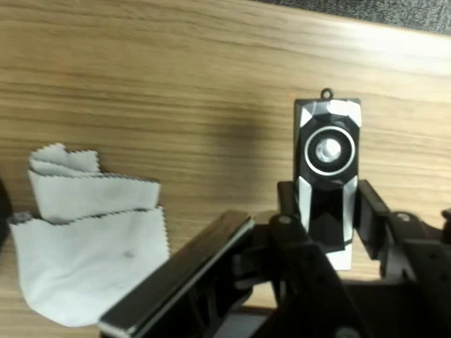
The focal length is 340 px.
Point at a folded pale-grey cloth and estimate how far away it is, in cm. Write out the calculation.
Location: (92, 255)
Edge pixels: (14, 242), (164, 221)
Size in the image = sqrt((164 - 14)^2 + (242 - 221)^2) = 151 px
Real size: about 10.1 cm
Depth = focal length * real size / size in the image = 340 * 10.1 / 151 = 22.7 cm
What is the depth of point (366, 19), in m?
0.891
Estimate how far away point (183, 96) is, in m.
0.226
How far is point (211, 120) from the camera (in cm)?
23.3
